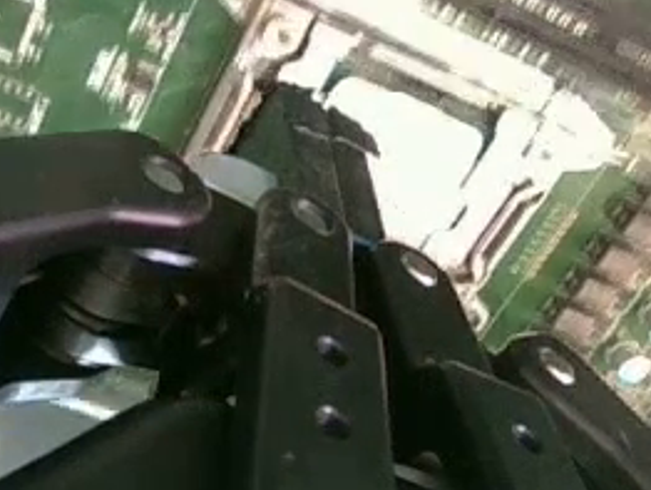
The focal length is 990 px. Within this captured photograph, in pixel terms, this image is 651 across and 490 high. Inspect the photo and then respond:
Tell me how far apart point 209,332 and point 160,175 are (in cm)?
1.8

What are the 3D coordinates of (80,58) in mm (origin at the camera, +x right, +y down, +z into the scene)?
(-56, -43, 220)

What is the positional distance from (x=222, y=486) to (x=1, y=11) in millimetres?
165

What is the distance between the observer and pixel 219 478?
8.0 centimetres

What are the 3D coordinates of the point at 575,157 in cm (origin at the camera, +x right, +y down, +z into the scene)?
(5.9, -2.1, 24.2)

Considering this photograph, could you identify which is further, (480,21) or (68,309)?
(480,21)

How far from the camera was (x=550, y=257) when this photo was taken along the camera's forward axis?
25.9cm

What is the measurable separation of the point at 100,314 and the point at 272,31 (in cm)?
12.2

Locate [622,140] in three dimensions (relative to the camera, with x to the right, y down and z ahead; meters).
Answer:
(0.071, -0.025, 0.243)

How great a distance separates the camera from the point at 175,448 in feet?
0.267

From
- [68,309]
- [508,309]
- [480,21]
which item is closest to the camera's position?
[68,309]

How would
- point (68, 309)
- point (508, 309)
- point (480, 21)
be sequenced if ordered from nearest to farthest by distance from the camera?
point (68, 309) < point (480, 21) < point (508, 309)

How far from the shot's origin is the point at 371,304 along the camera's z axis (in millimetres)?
119

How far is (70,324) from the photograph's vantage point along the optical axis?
4.11 inches

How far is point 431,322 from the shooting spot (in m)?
0.117

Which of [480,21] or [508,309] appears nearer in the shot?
[480,21]

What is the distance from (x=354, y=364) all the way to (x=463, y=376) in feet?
0.046

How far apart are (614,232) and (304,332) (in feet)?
0.584

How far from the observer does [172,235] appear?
104 mm

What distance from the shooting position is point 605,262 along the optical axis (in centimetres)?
25.5

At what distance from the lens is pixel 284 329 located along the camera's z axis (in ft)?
0.303
